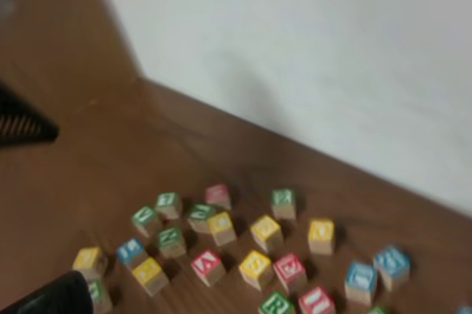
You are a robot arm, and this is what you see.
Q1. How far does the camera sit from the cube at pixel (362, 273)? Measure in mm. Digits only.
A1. 440

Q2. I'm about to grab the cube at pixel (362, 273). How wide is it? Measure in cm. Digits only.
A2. 3.3

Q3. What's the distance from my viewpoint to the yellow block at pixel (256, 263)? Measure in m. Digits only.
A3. 0.477

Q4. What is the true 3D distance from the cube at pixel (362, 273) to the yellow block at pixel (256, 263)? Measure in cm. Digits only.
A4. 12.8

